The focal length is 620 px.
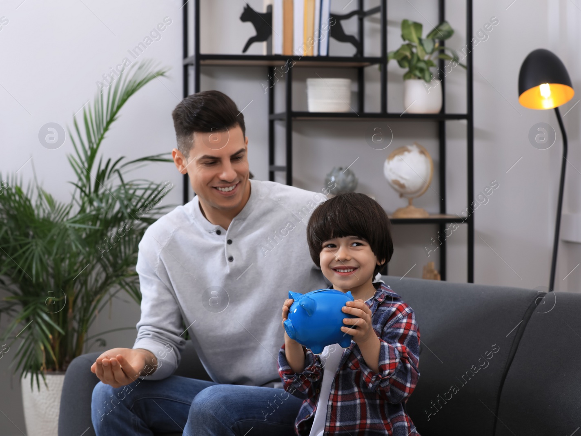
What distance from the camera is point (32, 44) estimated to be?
2.65 meters

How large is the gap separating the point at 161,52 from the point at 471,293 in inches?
71.4

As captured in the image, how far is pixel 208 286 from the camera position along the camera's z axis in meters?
1.65

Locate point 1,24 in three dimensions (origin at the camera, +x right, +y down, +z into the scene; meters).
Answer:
(-1.22, -0.82, 2.62)

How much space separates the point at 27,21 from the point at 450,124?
1.99 meters

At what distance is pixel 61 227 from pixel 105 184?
0.41 m

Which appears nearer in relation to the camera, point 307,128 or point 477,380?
point 477,380

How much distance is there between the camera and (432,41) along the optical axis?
2.72 meters

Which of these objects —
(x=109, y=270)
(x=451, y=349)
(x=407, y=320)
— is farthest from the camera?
(x=109, y=270)

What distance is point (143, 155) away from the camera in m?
2.76

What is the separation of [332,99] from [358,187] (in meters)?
0.46

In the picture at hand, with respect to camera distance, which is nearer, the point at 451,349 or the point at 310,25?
the point at 451,349

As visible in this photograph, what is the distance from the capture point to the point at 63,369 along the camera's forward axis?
7.89 feet

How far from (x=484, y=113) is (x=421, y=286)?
5.23 feet

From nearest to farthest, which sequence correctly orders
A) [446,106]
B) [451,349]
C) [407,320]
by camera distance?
[407,320] → [451,349] → [446,106]

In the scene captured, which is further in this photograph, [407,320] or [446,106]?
[446,106]

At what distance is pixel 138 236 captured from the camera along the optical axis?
2.39 m

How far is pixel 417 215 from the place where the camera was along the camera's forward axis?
2.79 m

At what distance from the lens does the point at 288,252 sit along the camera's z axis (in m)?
1.63

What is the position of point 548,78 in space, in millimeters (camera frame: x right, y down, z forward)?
(1043, -563, 2475)

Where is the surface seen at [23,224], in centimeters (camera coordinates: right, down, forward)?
(-102, 3, 235)

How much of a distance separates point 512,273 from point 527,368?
5.94 ft

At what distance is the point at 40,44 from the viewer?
2.65 meters
